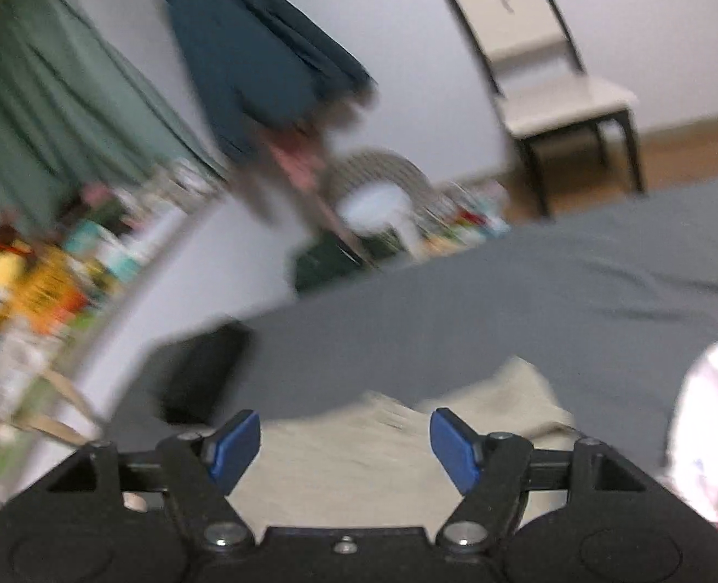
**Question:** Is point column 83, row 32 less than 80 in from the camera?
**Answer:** yes

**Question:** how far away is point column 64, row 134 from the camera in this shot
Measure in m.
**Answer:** approximately 1.262 m

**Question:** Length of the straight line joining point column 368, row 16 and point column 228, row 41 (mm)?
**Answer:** approximately 570 mm

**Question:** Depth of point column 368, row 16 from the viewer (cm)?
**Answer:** approximately 133.0 cm

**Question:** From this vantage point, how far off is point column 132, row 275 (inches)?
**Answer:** approximately 39.4 in

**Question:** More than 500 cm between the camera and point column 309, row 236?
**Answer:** no

